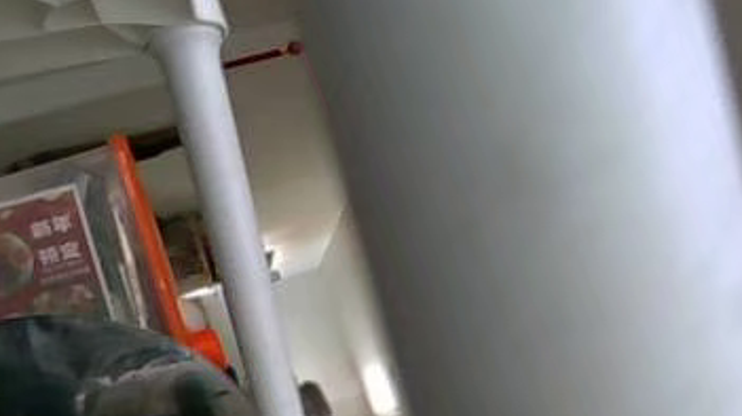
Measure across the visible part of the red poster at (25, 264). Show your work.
Actual size ≈ 15.8 cm
Edge pixels: (9, 200), (38, 313)
Apparent size = sqrt((38 - 9)^2 + (313 - 200)^2) = 117 px
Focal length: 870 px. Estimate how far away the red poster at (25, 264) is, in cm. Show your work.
Distance = focal length * actual size / apparent size = 870 * 15.8 / 117 = 117.5 cm
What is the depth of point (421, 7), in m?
0.071
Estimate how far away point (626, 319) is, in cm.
6.9
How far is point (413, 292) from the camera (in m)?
0.076
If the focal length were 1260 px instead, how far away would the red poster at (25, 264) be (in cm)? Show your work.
Distance = focal length * actual size / apparent size = 1260 * 15.8 / 117 = 170.2 cm
